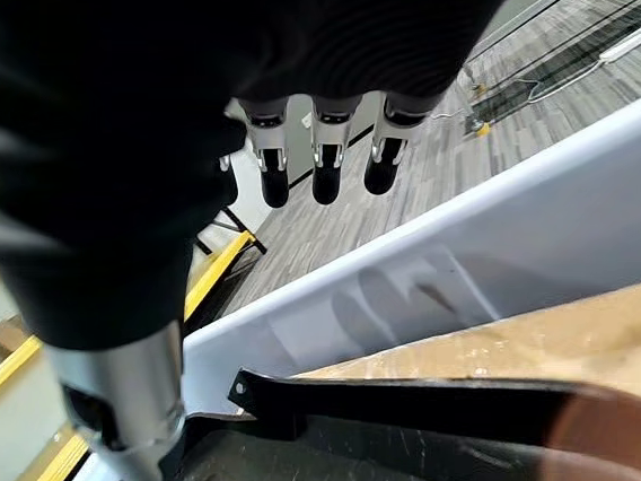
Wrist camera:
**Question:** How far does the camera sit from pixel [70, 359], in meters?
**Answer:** The depth of pixel [70, 359] is 0.06 meters.

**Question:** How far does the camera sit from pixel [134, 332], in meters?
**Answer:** The depth of pixel [134, 332] is 0.06 meters.

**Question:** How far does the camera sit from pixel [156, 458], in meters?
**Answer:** The depth of pixel [156, 458] is 0.08 meters.

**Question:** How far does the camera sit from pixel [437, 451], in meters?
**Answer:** The depth of pixel [437, 451] is 0.14 meters.

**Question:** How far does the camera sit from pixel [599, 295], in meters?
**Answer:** The depth of pixel [599, 295] is 0.16 meters.

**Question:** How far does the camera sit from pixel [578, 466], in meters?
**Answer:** The depth of pixel [578, 466] is 0.11 meters.

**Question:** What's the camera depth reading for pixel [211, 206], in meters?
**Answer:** Pixel [211, 206] sits 0.06 meters from the camera.

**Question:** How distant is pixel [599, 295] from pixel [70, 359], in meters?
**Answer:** The straight-line distance between pixel [70, 359] and pixel [599, 295] is 0.20 meters.

